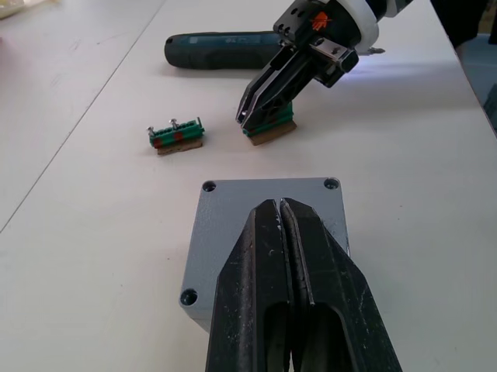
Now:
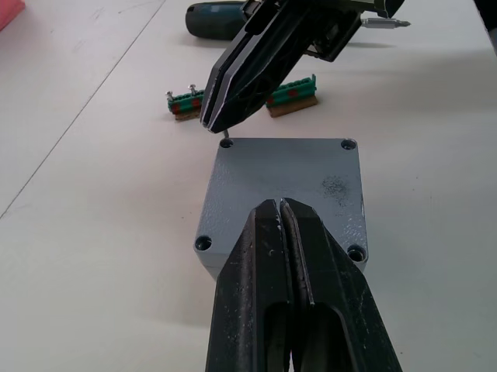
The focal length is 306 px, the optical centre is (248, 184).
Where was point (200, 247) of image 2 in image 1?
[186, 301]
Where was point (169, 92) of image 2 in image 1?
[150, 128]
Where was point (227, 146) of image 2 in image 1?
[210, 189]
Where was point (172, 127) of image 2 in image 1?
[155, 162]
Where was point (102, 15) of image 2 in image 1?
[81, 47]
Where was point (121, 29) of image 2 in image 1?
[100, 61]
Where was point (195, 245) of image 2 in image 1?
[180, 299]
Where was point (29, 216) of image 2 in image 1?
[5, 264]
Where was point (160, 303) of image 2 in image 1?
[146, 355]
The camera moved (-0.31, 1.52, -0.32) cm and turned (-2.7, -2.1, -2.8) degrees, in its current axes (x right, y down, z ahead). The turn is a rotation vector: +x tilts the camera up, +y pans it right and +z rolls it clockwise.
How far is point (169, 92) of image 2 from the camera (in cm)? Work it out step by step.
Same point in image 1: (150, 128)
Lens distortion: small
Corrected for the turn = (150, 128) rotated by (2.7, 2.1, 2.8) degrees = (164, 109)
Parallax in y = 109 − 92 = 17 px
Pixels from centre = 109 − 184 = -75 px
Depth = (focal length × move down − pixels from centre × move ahead) ÷ parallax = (306 × 1.52 − (-75) × (-0.32)) ÷ 17 = (465.12 − 24) ÷ 17 = 441.12 ÷ 17 = 25.9 cm
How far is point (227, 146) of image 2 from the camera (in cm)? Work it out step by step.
Same point in image 1: (210, 189)
Lens distortion: small
Corrected for the turn = (210, 189) rotated by (2.7, 2.1, 2.8) degrees = (221, 173)
Parallax in y = 173 − 146 = 27 px
Pixels from centre = 173 − 184 = -11 px
Depth = (focal length × move down − pixels from centre × move ahead) ÷ parallax = (306 × 1.52 − (-11) × (-0.32)) ÷ 27 = (465.12 − 3.52) ÷ 27 = 461.6 ÷ 27 = 17.1 cm
